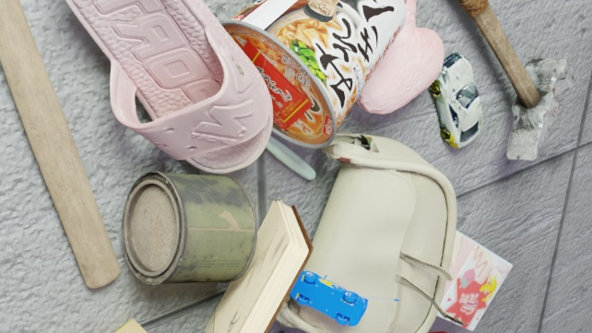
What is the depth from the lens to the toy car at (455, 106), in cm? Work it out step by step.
Edge pixels: (445, 56), (468, 144)
True span across the line of sight ≈ 9.4 cm
Span in the image = √((468 − 445)² + (144 − 56)²) = 91 px
Focal length ≈ 850 px
Depth = focal length × true span / span in the image = 850 × 9.4 / 91 = 87.8 cm
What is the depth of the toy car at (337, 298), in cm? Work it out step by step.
Edge pixels: (301, 272), (395, 302)
True span across the line of sight ≈ 9.5 cm
Span in the image = √((395 − 301)² + (302 − 272)²) = 99 px
Depth = focal length × true span / span in the image = 850 × 9.5 / 99 = 81.6 cm
